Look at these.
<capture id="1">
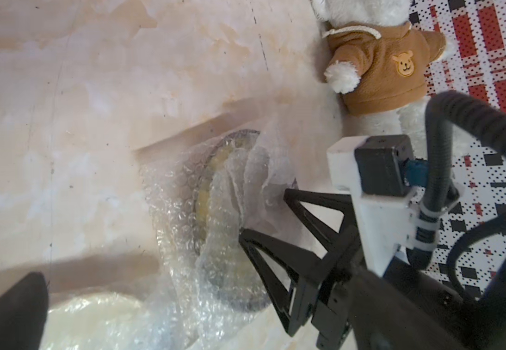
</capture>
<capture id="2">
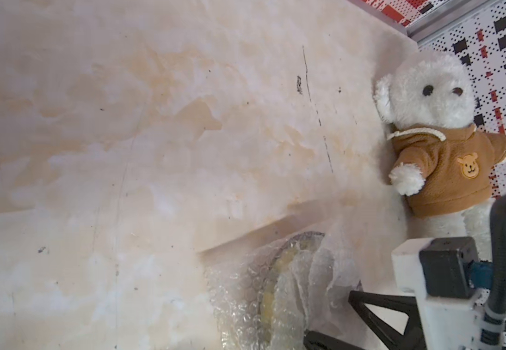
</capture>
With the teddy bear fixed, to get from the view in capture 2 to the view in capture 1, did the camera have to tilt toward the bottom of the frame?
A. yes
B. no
A
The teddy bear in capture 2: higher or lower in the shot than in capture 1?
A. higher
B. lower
B
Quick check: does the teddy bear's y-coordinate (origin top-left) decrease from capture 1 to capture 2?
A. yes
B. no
B
